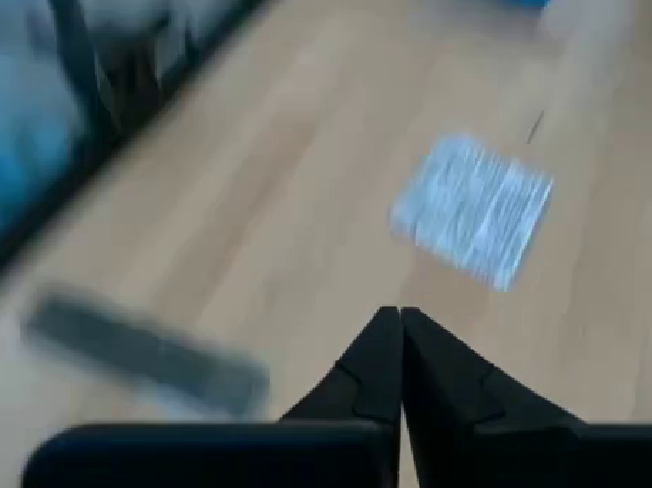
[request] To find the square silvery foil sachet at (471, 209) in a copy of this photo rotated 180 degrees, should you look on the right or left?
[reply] left
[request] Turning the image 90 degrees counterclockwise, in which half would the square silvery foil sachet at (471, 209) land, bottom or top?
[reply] top
